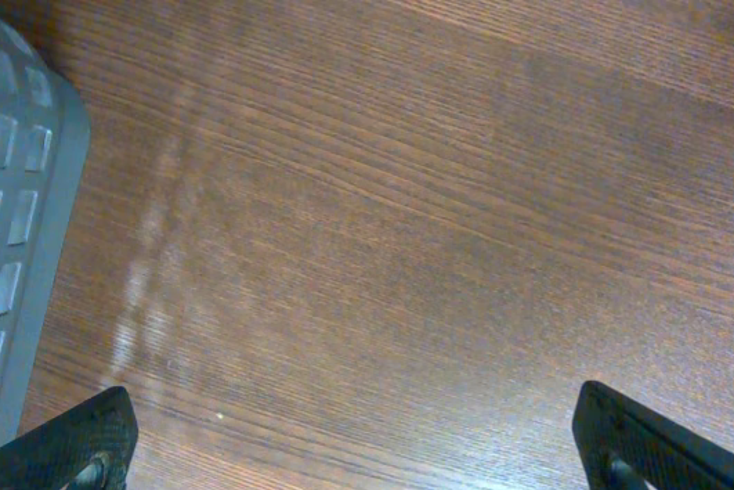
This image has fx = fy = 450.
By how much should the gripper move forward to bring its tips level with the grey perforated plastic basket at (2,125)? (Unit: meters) Estimated 0.117 m.
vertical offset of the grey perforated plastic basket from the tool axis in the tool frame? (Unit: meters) Approximately 0.037 m up.
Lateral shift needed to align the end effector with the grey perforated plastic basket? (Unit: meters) Best guess: 0.147 m to the left.
